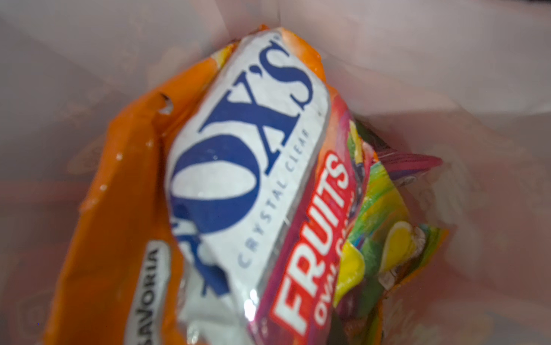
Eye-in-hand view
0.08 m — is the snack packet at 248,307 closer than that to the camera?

yes

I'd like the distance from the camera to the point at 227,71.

0.079 m

